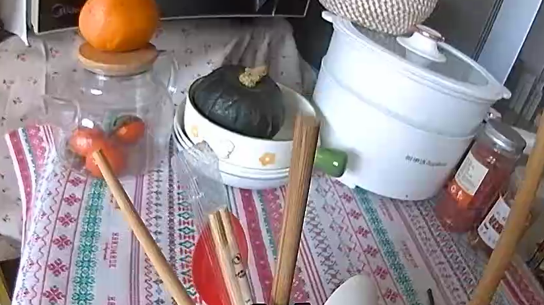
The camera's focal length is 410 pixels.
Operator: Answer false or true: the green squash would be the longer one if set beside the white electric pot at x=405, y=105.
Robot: False
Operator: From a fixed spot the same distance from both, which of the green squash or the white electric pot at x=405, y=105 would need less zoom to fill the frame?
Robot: The white electric pot
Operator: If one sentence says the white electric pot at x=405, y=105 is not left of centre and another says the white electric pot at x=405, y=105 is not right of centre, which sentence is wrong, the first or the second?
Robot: The second
